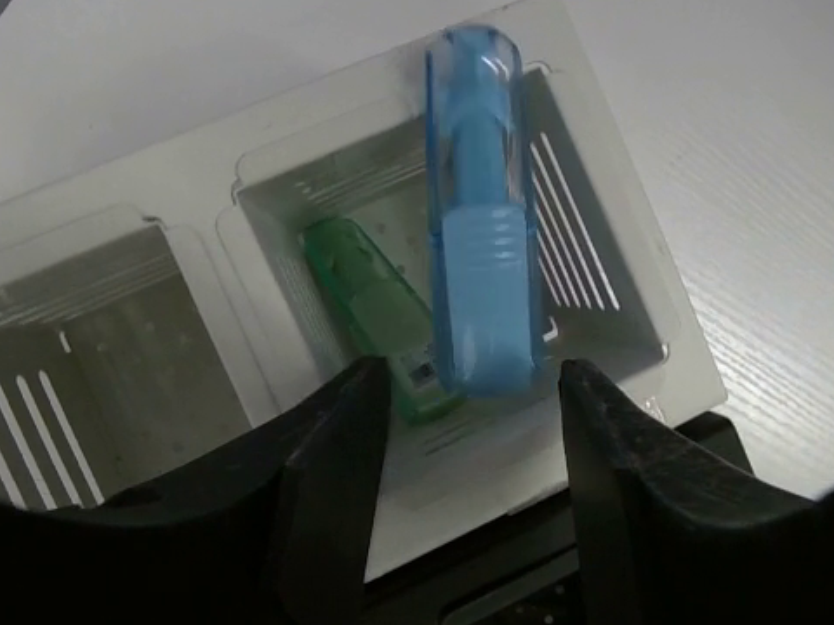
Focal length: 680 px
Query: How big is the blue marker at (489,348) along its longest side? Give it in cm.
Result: I'd say 7.7 centimetres.
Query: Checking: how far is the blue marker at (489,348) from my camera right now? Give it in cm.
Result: Somewhere near 13.6 centimetres.
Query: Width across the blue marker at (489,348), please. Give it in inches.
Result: About 0.8 inches across.
